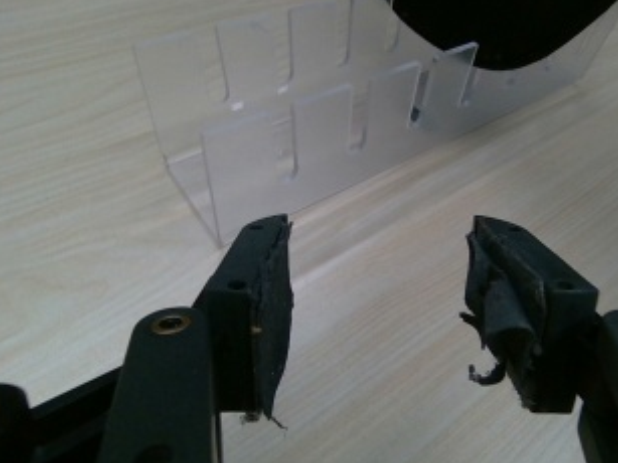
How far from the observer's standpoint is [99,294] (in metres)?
0.19

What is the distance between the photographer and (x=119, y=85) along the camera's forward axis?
27.7cm

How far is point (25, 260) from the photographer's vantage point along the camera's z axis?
0.20 metres

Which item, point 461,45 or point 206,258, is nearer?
point 206,258

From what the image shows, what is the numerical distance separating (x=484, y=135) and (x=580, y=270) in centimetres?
10.4

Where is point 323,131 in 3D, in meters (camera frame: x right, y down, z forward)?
(0.006, -0.043, 0.189)

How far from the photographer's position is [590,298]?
69 mm

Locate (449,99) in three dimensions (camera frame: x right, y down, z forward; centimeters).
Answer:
(7.5, -7.0, 22.6)

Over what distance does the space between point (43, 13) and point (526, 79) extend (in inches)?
13.15

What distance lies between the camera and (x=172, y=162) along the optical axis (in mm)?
237

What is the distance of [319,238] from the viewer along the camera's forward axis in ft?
0.70

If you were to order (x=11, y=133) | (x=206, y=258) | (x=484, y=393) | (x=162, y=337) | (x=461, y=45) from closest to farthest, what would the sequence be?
(x=162, y=337) < (x=484, y=393) < (x=206, y=258) < (x=461, y=45) < (x=11, y=133)

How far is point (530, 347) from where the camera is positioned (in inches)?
2.90

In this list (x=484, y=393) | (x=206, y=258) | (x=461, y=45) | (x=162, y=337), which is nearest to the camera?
(x=162, y=337)

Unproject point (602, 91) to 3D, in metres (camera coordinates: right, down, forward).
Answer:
(0.223, -0.106, 0.312)

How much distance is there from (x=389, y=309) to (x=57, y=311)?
0.451ft

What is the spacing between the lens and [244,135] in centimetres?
16.4

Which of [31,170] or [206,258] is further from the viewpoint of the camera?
[31,170]

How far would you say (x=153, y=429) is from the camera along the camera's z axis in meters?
0.05

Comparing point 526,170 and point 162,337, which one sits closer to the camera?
point 162,337

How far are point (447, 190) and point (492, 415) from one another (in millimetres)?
120

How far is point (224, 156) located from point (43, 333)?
0.10 m

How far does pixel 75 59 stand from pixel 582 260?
0.33m
